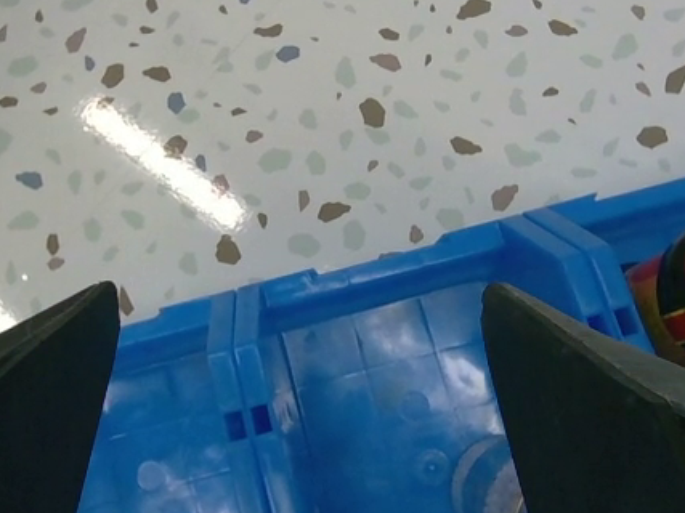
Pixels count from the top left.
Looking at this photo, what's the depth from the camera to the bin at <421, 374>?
36.5 centimeters.
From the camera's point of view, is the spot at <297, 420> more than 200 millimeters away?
Yes.
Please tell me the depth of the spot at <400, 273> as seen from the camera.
32.7 centimeters.
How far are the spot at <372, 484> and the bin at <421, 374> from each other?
6.6 centimeters.
